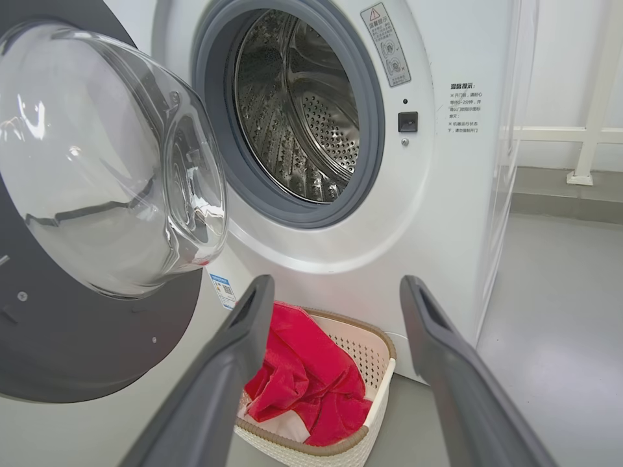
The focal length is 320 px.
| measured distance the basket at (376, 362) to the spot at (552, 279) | 53.0 cm. |
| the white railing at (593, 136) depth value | 88.5 cm. |
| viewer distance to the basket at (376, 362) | 53.7 cm. |
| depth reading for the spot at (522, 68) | 36.5 cm. |
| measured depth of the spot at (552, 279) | 74.5 cm. |
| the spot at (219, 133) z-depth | 55.5 cm. |
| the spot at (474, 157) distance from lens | 32.2 cm. |
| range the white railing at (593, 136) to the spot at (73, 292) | 124.5 cm. |
